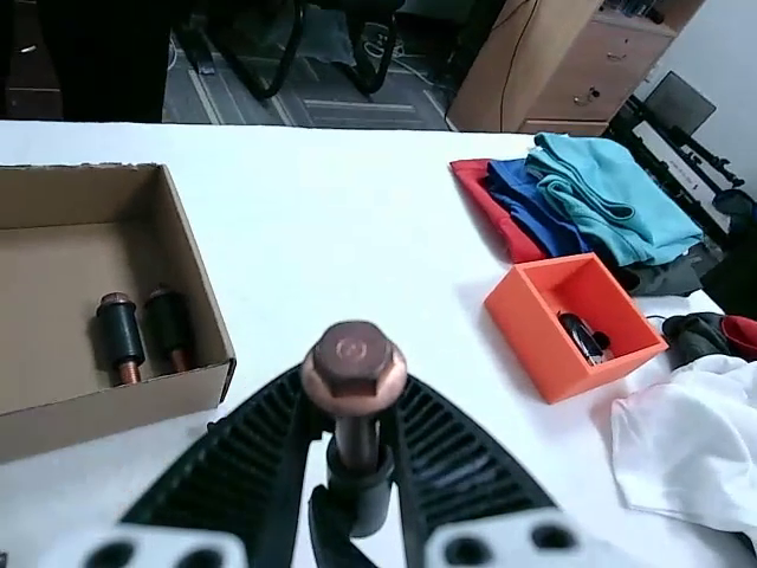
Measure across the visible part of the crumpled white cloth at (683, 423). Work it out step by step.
Physical span ~ 12.2 cm
Endpoints: (683, 367), (683, 520)
Span in the image = 520 - 367 = 153 px
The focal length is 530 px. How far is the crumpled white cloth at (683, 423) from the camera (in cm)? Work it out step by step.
Distance from the camera = focal length * physical span / span in the image = 530 * 12.2 / 153 = 42.3 cm
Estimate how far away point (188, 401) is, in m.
0.287
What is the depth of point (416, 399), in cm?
11.2
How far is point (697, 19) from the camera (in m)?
2.255
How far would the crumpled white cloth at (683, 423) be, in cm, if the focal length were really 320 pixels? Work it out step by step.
Distance from the camera = focal length * physical span / span in the image = 320 * 12.2 / 153 = 25.5 cm
